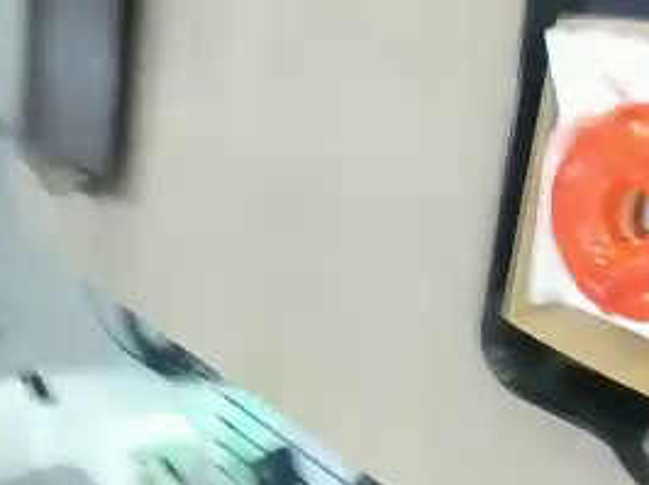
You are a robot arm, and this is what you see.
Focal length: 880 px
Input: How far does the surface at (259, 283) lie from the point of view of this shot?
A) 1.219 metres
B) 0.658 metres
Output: B
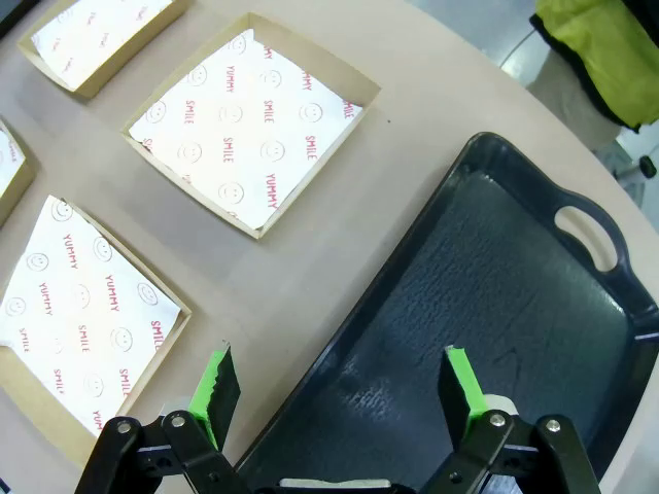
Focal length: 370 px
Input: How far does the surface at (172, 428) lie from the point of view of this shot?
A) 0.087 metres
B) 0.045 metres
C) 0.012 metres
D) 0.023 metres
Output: A
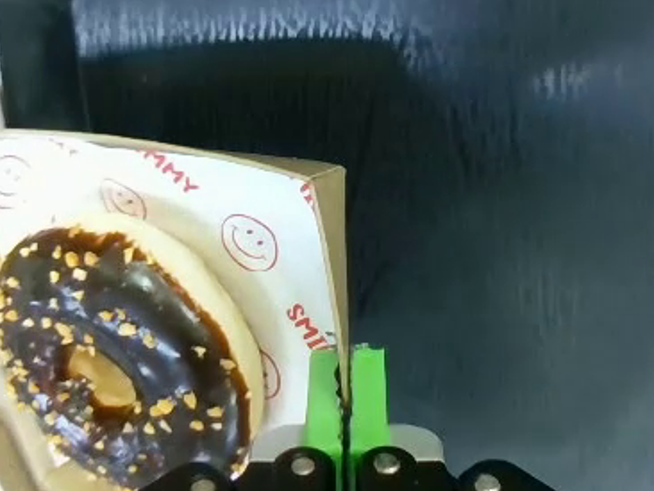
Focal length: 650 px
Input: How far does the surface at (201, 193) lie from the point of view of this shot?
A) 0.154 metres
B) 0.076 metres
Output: A
